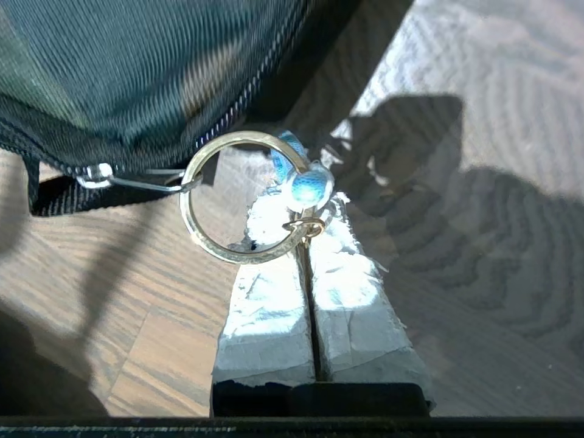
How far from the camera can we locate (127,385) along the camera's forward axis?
1.116 ft

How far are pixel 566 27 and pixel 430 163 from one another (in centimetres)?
10.0

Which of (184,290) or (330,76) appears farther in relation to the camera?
(184,290)

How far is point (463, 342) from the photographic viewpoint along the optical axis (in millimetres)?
285

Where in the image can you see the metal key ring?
(204,243)

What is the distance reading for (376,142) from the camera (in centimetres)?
25.4

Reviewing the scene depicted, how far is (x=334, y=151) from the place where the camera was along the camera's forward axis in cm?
25.9

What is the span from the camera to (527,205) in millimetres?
254

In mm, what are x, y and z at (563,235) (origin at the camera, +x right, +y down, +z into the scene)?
(169, 11, 256)

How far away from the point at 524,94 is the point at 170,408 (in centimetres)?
35.8

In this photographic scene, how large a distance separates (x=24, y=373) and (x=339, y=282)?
1.313ft

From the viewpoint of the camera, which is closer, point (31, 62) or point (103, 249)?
point (31, 62)

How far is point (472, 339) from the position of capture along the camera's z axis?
28.3 cm

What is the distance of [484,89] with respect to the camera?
0.784ft

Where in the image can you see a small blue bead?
(308, 185)

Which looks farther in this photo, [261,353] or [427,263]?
[427,263]

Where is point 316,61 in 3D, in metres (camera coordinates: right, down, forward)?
(0.015, -0.098, 0.244)

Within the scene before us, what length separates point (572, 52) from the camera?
0.755 ft
